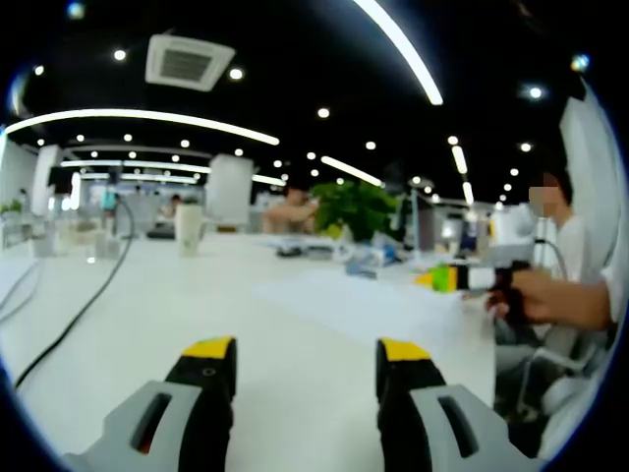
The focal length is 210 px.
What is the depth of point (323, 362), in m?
0.160
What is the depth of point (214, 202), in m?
4.723
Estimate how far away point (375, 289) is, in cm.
38.3
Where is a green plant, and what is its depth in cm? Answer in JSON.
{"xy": [361, 206], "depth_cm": 62.1}
